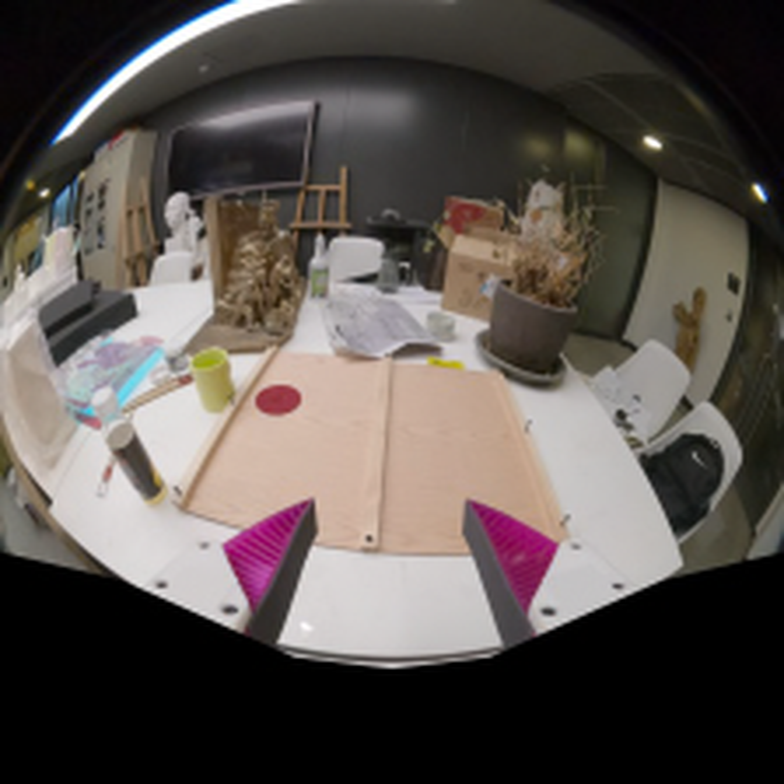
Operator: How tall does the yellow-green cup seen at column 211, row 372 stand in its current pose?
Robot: 9.6 cm
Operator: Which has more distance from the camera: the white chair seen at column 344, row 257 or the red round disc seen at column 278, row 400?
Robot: the white chair
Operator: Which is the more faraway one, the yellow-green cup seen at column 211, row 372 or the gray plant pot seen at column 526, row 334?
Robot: the gray plant pot
